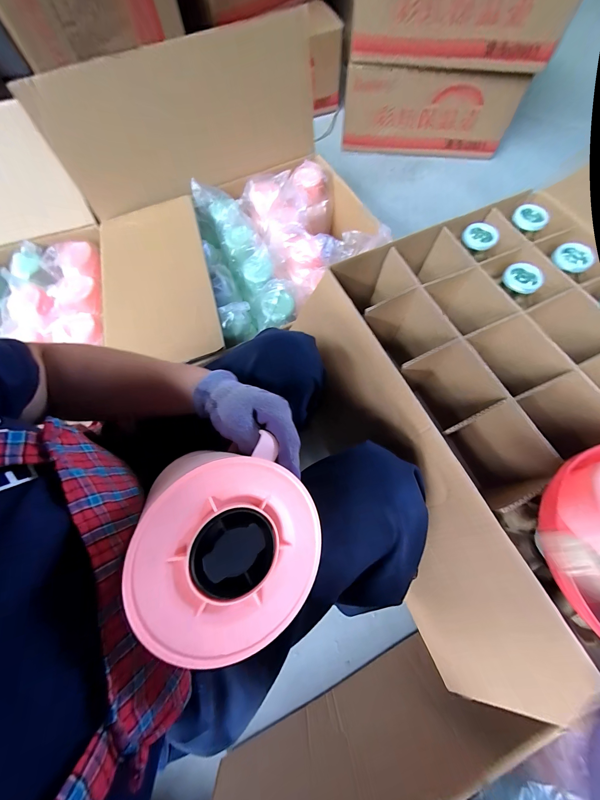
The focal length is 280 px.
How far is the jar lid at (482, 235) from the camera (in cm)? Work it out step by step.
Edges: (461, 237), (499, 237)
Physical size ≈ 7.1 cm
Size in pixels = 499 − 461 = 38 px
Distance = focal length × physical size ÷ size in pixels = 280 × 7.1 ÷ 38 = 52.3 cm
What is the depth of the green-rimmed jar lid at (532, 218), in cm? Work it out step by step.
Edges: (511, 218), (549, 218)
Physical size ≈ 7.2 cm
Size in pixels = 549 − 511 = 38 px
Distance = focal length × physical size ÷ size in pixels = 280 × 7.2 ÷ 38 = 53.1 cm
